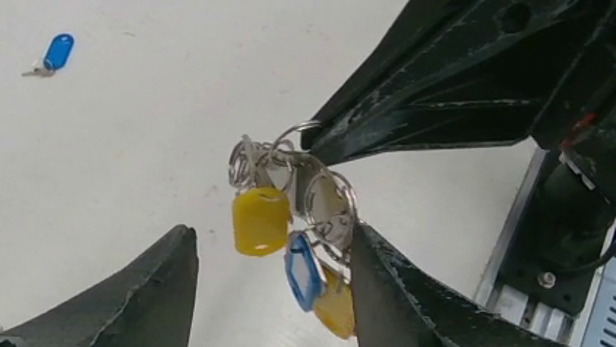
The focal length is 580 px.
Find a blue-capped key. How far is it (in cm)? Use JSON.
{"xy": [62, 44], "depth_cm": 58.0}
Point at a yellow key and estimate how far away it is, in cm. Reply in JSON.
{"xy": [261, 208], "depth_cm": 20.1}
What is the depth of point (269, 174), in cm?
20.5
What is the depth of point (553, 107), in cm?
18.9
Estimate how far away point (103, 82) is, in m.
0.564
